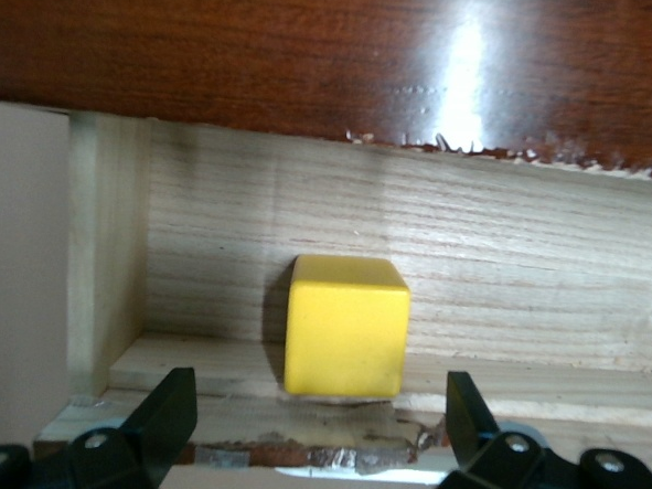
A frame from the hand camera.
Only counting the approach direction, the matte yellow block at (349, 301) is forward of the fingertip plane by 1.1 centimeters.
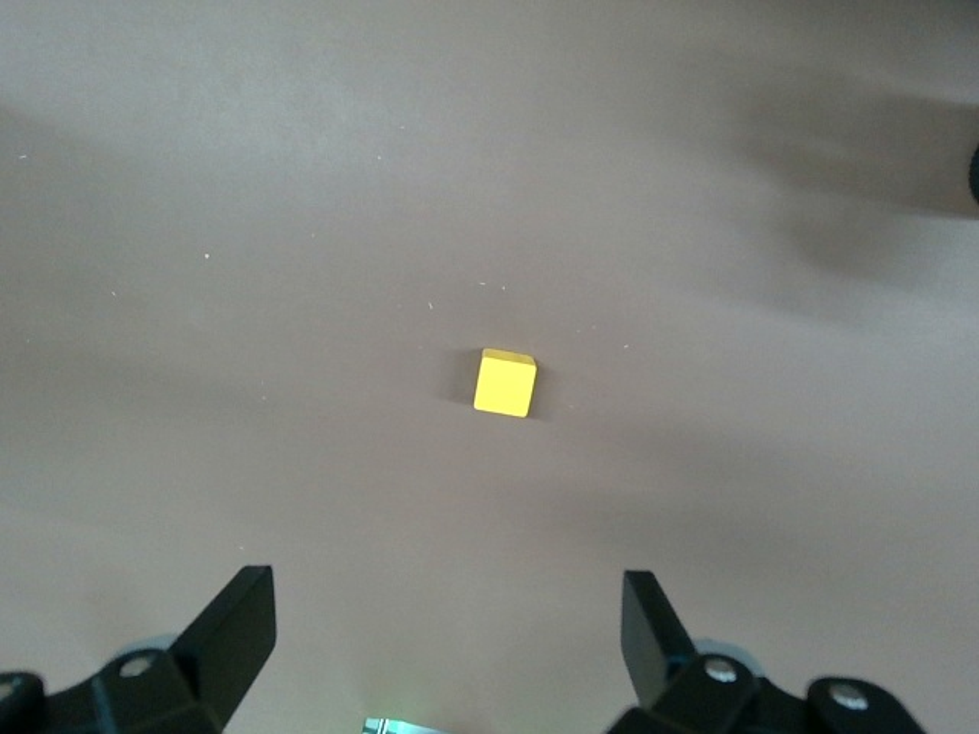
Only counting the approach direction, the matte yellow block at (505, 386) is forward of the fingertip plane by 38.4 centimeters.
